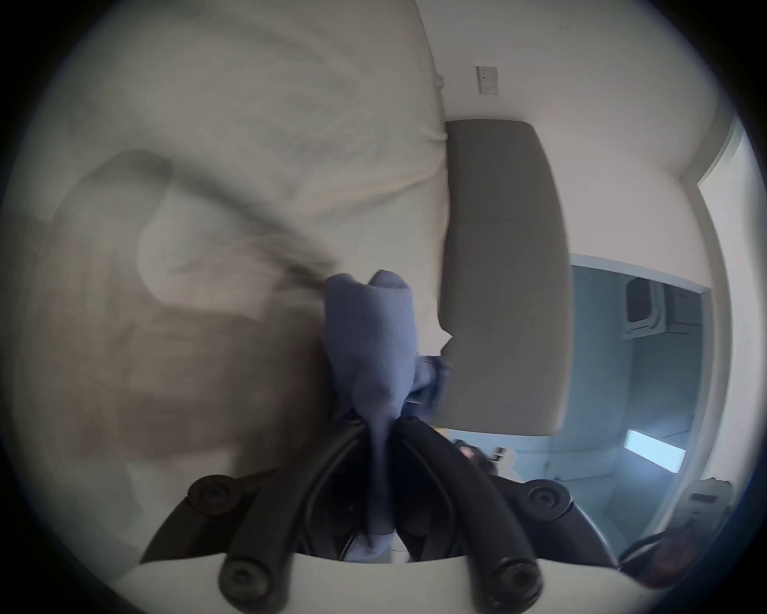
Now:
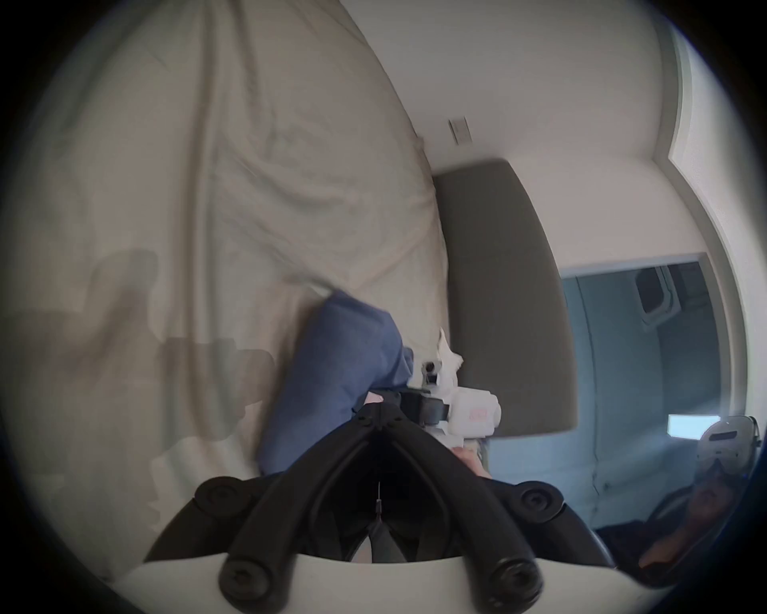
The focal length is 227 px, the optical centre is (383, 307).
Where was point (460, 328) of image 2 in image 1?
[451, 297]
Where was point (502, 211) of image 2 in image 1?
[520, 176]
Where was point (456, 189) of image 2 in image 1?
[470, 140]
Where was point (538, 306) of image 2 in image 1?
[543, 291]
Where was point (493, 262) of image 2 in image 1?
[501, 228]
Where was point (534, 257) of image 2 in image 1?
[548, 235]
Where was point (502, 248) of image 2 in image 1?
[514, 216]
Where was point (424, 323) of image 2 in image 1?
[416, 288]
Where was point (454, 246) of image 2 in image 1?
[459, 201]
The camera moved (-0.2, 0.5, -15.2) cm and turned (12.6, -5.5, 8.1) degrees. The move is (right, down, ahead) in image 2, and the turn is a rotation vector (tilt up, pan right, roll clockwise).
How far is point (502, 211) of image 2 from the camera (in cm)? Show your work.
Match in image 1: (520, 176)
Lens distortion: too large to triangulate
Depth by eye ≈ 96.3 cm
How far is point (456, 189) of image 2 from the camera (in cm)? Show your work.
Match in image 1: (470, 140)
Lens distortion: too large to triangulate
Depth by eye ≈ 115.3 cm
